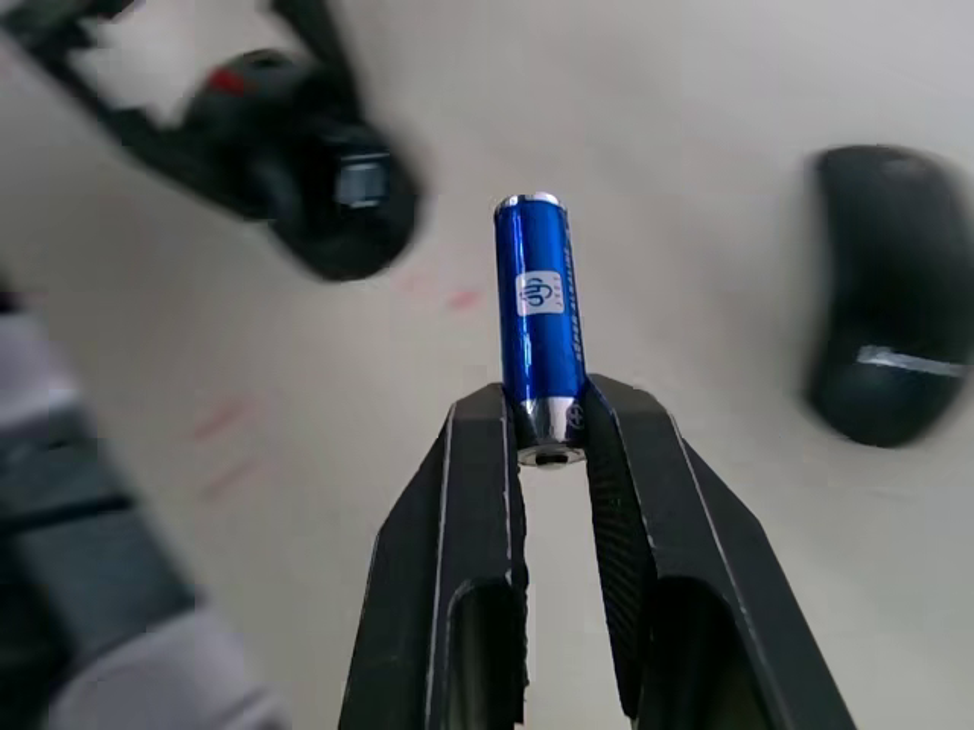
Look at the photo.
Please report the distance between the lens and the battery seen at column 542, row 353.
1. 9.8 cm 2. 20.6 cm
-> 1.
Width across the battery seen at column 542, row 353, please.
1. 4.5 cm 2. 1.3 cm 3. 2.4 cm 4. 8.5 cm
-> 2.
